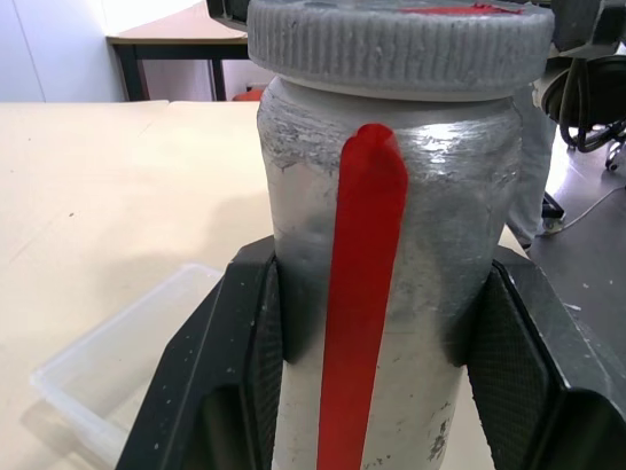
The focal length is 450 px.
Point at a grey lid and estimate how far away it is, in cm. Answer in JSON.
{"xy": [381, 45], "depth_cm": 5.9}
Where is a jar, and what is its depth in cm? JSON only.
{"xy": [429, 68], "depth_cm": 5.9}
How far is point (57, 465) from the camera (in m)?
0.207
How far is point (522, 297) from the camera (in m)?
0.072
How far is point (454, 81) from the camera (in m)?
0.060
